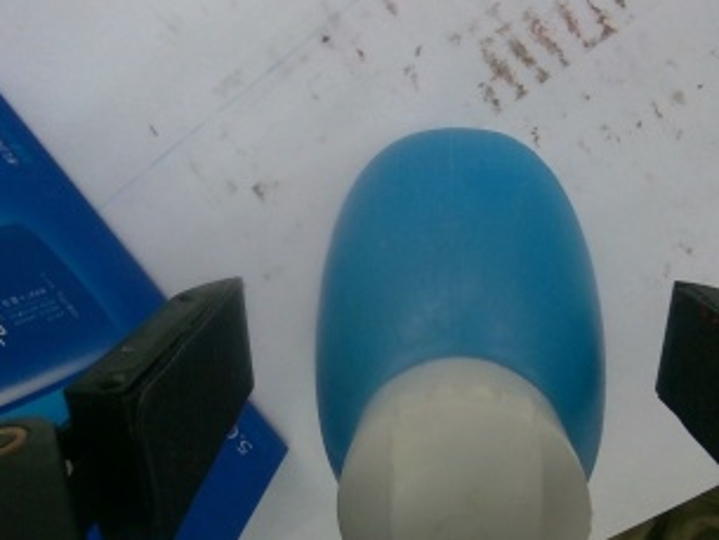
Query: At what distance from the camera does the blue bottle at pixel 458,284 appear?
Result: Close to 3.0 in.
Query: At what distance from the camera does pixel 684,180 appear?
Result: Close to 8.6 in.
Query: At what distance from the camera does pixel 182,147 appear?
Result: Close to 9.9 in.
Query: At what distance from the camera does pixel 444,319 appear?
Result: Close to 2.9 in.
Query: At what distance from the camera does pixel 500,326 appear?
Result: Close to 2.9 in.
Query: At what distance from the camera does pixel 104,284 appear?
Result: Close to 9.4 in.
